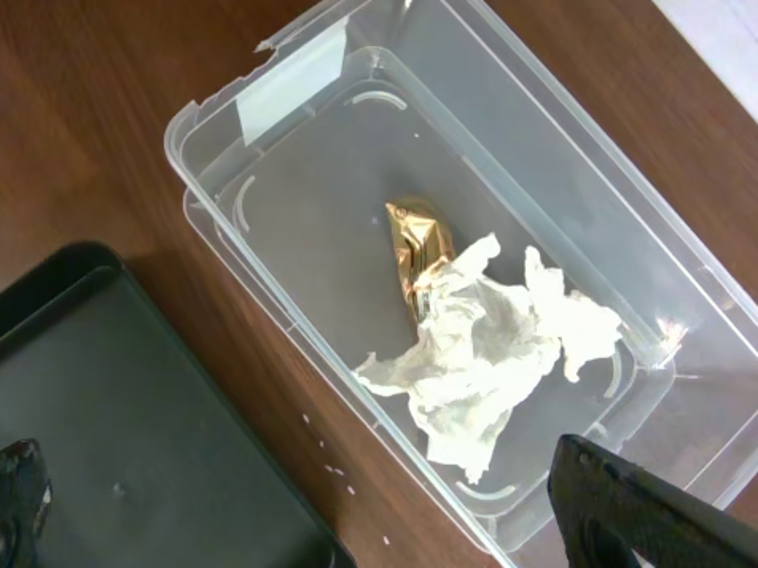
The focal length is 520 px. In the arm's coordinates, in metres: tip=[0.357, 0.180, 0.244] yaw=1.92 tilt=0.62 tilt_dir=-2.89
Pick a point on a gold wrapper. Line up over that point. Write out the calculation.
Gold wrapper: pixel (421, 234)
Spot straight below the gripper: (275, 391)
Error right in the picture ≈ 0.091 m
Error up in the picture ≈ 0.101 m
Picture right, in the arm's axes = (cos(yaw), sin(yaw)) = (cos(1.92), sin(1.92)) = (-0.342, 0.940)
Picture up, in the arm's axes = (-sin(yaw), cos(yaw)) = (-0.940, -0.342)
Move = error right × picture right + error up × picture up = 0.091 × (-0.342, 0.940) + 0.101 × (-0.940, -0.342) = (-0.126, 0.051) m
New position = tip + move = (0.357, 0.180) + (-0.126, 0.051) = (0.231, 0.231) m
Length of the move = √((-0.126)² + 0.051²) = 0.136 m
Lined up before moving (within 0.02 m)? 0.136 ≥ 0.02, so no
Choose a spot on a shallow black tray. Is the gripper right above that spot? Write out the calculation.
Shallow black tray: pixel (64, 368)
Spot straight below the gripper: (275, 391)
Error right in the picture ≈ -0.138 m
Error up in the picture ≈ 0.014 m
Picture right, in the arm's axes = (cos(yaw), sin(yaw)) = (cos(1.92), sin(1.92)) = (-0.342, 0.940)
Picture up, in the arm's axes = (-sin(yaw), cos(yaw)) = (-0.940, -0.342)
Move = error right × picture right + error up × picture up = -0.138 × (-0.342, 0.940) + 0.014 × (-0.940, -0.342) = (0.034, -0.135) m
New position = tip + move = (0.357, 0.180) + (0.034, -0.135) = (0.391, 0.045) m
Length of the move = √(0.034² + (-0.135)²) = 0.139 m
Lined up (within 0.02 m)? 0.139 ≥ 0.02, so no
